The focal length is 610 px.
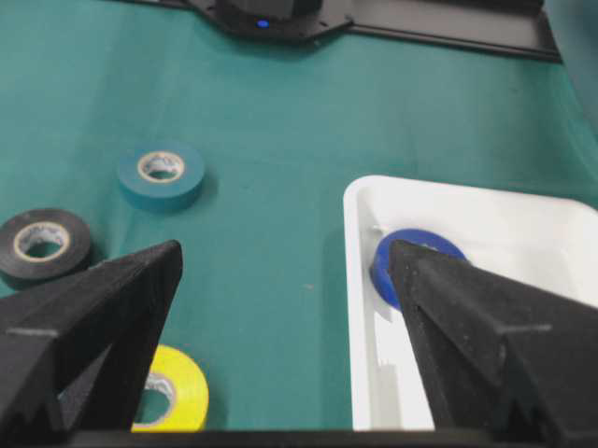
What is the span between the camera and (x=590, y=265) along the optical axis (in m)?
0.482

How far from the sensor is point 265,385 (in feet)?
1.281

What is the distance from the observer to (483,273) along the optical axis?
0.118 meters

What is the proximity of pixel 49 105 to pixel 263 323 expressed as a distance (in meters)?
0.296

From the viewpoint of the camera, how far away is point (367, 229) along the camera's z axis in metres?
0.487

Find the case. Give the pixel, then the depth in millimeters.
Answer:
(360, 308), 390 millimeters

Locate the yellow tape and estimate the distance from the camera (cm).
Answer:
(178, 398), 35.7 cm

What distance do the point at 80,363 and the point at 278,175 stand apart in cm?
43.5

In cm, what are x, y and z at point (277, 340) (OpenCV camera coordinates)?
(-1.1, 7.4, 41.5)

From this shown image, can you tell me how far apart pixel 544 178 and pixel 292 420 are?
35.3 cm

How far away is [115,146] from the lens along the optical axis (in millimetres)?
523

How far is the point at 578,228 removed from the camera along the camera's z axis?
49.3cm

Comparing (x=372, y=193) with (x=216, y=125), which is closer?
(x=372, y=193)

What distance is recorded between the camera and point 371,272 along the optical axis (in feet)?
1.496

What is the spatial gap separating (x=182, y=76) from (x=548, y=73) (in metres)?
0.425

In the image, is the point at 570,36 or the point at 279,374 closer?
the point at 279,374

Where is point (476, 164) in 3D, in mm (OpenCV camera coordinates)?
(173, -65, 576)

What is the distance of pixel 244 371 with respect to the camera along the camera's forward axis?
39.5cm

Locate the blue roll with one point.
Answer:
(385,261)

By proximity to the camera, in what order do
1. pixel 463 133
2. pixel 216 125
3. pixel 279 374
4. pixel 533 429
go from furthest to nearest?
pixel 463 133
pixel 216 125
pixel 279 374
pixel 533 429
